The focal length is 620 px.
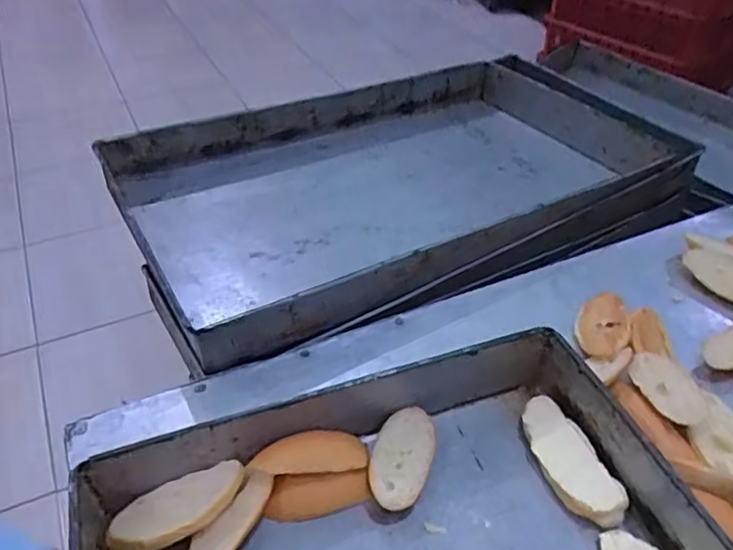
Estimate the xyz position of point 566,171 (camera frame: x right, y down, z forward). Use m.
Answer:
(0.274, -0.142, 0.842)

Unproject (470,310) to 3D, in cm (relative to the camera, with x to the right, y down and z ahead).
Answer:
(10.1, 3.5, 59.8)

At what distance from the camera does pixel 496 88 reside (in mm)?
995

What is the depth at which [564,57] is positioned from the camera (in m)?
1.508

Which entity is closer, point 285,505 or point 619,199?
point 285,505

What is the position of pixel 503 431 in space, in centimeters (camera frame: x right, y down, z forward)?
(10.9, 12.4, 48.8)

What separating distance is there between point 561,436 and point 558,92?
0.565m

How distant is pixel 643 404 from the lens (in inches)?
19.82

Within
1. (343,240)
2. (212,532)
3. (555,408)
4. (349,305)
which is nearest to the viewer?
(212,532)

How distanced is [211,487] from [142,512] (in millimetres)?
49

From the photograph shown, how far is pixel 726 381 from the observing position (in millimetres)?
538

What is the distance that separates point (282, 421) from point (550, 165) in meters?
0.580

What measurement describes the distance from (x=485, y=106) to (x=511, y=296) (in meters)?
0.488

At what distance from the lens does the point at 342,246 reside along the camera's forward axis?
2.332ft

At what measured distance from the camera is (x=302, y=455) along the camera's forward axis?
1.429ft

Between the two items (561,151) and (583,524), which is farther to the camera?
(561,151)

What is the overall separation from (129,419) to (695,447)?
1.463 feet

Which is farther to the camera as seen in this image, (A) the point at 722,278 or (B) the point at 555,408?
(A) the point at 722,278

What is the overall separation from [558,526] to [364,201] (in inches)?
17.93

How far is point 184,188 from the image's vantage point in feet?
2.559

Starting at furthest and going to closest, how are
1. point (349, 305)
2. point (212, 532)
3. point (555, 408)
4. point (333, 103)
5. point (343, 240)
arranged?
point (333, 103)
point (343, 240)
point (349, 305)
point (555, 408)
point (212, 532)

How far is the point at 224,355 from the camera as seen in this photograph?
532mm

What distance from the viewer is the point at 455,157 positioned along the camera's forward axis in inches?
34.12
